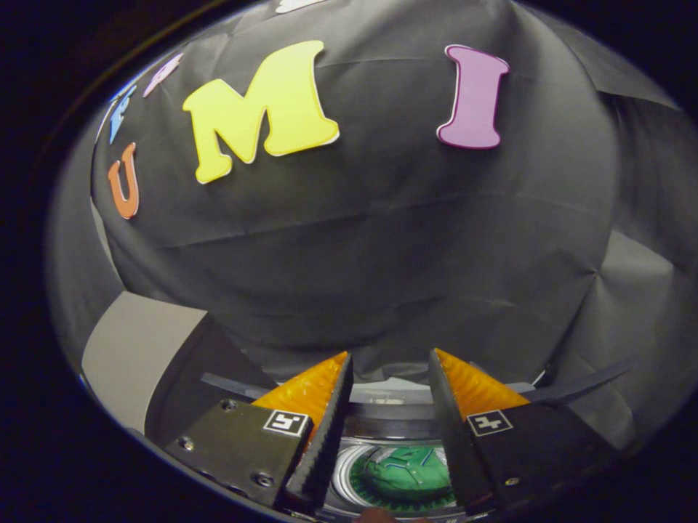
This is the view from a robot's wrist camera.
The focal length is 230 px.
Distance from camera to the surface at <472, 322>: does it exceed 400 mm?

yes

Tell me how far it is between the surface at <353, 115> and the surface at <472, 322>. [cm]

65.5 cm

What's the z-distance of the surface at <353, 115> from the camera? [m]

0.328 m

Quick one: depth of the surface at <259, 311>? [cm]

68.6 cm

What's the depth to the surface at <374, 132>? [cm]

34.9 cm

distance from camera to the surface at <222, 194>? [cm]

45.9 cm

